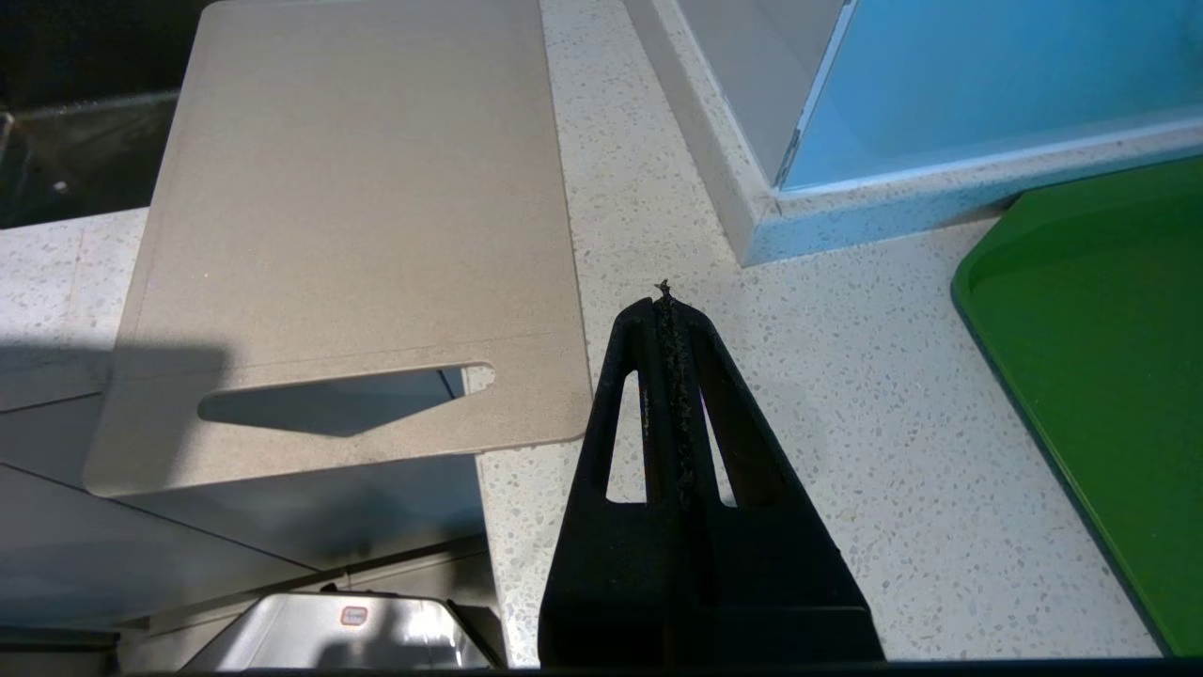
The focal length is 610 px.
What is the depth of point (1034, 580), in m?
0.285
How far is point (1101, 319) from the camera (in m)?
0.353
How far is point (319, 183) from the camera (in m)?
0.389
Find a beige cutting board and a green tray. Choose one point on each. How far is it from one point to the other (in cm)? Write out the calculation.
Beige cutting board: at (357, 252), depth ≈ 36.4 cm
Green tray: at (1079, 278), depth ≈ 36.7 cm
Offset across the image ≈ 44.1 cm
Depth offset = 36.7 - 36.4 = 0.3 cm
Distance = √(offset across the image² + depth offset²) = √(44.1² + 0.3²) = 44.1 cm
